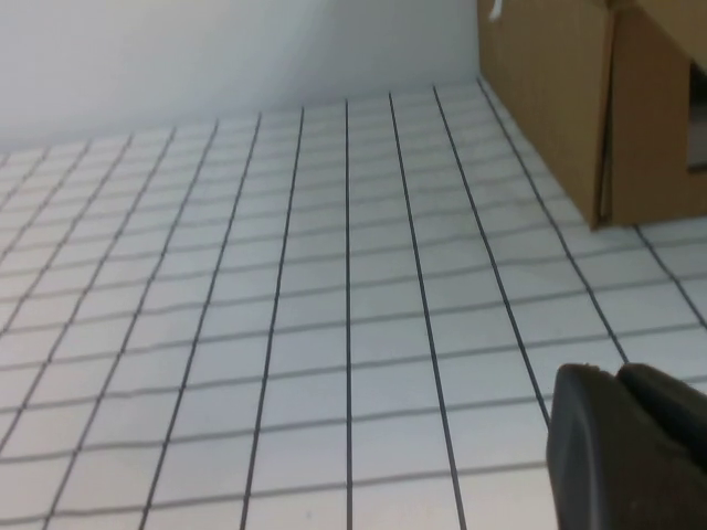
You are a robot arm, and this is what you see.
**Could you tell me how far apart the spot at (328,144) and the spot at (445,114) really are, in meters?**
Roughly 0.118 meters

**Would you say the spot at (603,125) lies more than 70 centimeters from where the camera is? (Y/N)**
N

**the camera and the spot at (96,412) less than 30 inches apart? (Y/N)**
Y

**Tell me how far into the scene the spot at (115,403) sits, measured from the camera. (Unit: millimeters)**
Roughly 374 millimeters

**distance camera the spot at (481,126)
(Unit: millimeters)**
Roughly 613 millimeters

